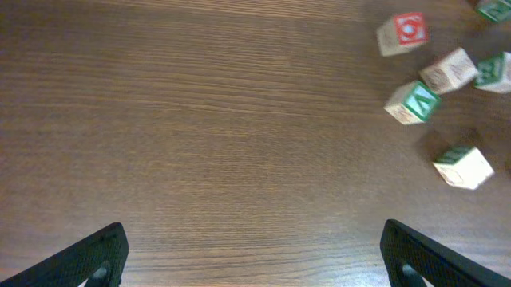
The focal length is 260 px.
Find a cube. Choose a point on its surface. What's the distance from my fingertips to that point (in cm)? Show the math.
Where the fingertips would meet: at (253, 235), depth ≈ 9.5 cm
Cube: at (413, 102), depth ≈ 24.9 cm
Forward = object depth − fingertip depth = 24.9 − 9.5 = 15.4 cm
Right of the fingertips ≈ 15.3 cm
Down from the fingertips ≈ -7.4 cm
Total distance = √(forward² + right² + down²) = √(15.4² + 15.3² + (-7.4)²) = 22.9 cm
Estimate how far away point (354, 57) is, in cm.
27.8
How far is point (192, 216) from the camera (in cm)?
26.2
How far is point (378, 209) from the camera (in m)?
0.275
